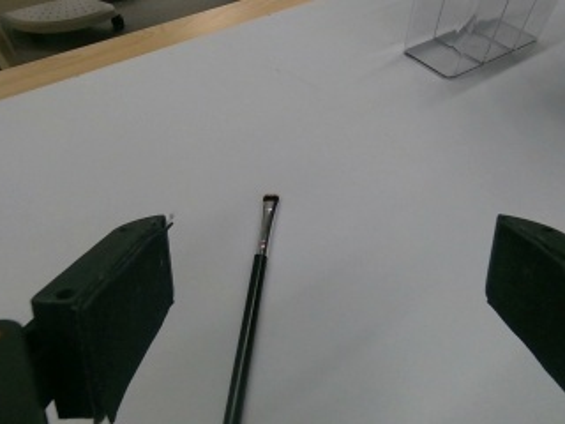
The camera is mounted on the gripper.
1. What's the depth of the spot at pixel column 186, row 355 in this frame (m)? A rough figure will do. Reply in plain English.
Somewhere near 0.18 metres.
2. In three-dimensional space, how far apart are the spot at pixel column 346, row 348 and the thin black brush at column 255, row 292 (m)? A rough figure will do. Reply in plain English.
Approximately 0.05 metres.
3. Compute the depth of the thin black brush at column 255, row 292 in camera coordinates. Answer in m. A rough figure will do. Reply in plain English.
It's about 0.20 metres away.
